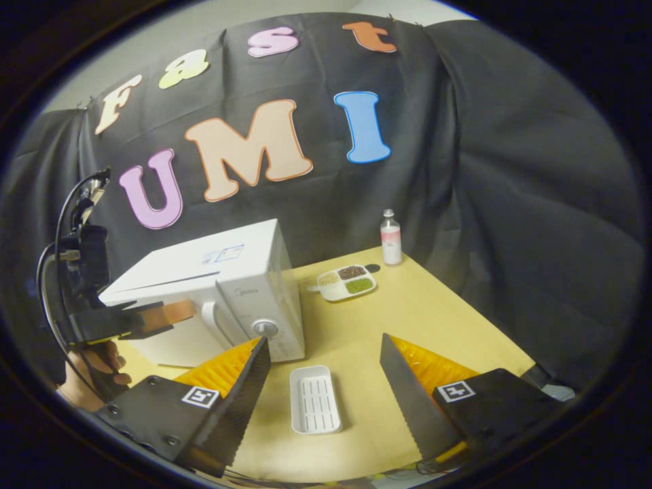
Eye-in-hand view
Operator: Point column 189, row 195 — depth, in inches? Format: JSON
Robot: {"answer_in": 24.2}
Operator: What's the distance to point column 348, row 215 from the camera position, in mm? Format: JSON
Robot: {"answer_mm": 748}
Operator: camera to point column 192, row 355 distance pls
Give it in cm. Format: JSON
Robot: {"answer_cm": 32.4}
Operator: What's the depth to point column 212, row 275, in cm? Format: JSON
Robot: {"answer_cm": 30.2}
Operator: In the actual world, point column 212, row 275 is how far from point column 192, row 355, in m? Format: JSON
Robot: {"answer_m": 0.225}
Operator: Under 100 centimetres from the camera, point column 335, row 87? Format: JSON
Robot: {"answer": true}
